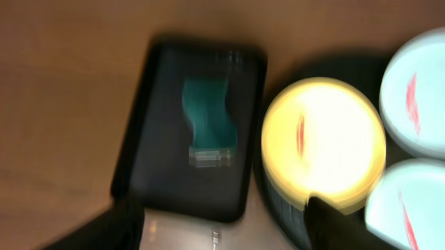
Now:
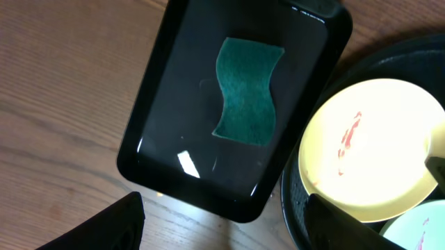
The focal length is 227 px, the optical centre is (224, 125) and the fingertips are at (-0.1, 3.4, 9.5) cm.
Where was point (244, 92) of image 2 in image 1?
[206, 114]
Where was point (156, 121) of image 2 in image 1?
[143, 159]
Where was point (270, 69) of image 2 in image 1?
[221, 94]
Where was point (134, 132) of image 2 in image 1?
[125, 168]
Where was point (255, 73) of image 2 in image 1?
[211, 99]
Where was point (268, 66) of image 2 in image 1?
[220, 93]
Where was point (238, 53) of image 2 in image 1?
[195, 89]
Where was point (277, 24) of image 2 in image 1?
[220, 67]
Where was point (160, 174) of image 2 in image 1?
[152, 201]
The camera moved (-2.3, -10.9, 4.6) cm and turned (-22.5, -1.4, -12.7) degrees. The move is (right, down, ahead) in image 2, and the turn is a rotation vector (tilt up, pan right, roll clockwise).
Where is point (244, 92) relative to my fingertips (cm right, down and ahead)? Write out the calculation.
Same point in image 1: (206, 114)
Lens distortion: small
Without the rotation = (206, 114) rotated by (22.5, 1.4, 12.7) degrees = (224, 15)
Parallax in y = 15 - 92 = -77 px
Pixels from centre = 15 - 125 = -110 px
Depth = (focal length * move down - pixels from centre * move ahead) / parallax = (227 * (-10.9) - (-110) * 4.6) / (-77) = (-2474.3 - (-506)) / (-77) = -1968.3 / (-77) = 25.6 cm
Right of the camera ~ 2.4 cm
Down from the camera ~ -3.7 cm
From the fingertips = (right, down, depth) - fingertips = (2.4, -3.7, 25.6) - (-0.1, 3.4, 9.5) = (2.5, -7.1, 16.1) cm
Would closing now pinch that exact spot? no
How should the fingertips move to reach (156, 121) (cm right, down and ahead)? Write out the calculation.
Same point in image 1: (143, 159)
Lens distortion: small
Without the rotation = (143, 159) rotated by (22.5, 1.4, 12.7) degrees = (151, 50)
Parallax in y = 50 - 121 = -71 px
Pixels from centre = 50 - 125 = -75 px
Depth = (focal length * move down - pixels from centre * move ahead) / parallax = (227 * (-10.9) - (-75) * 4.6) / (-71) = (-2474.3 - (-345)) / (-71) = -2129.3 / (-71) = 30.0 cm
Right of the camera = (x - centre x) * depth / focal length = (156 - 224) * 30.0 / 227 = -9.0 cm
Down from the camera = (y - centre y) * depth / focal length = (121 - 125) * 30.0 / 227 = -0.5 cm
From the fingertips = (right, down, depth) - fingertips = (-9.0, -0.5, 30.0) - (-0.1, 3.4, 9.5) = (-8.9, -3.9, 20.5) cm
Would closing now pinch that exact spot? no
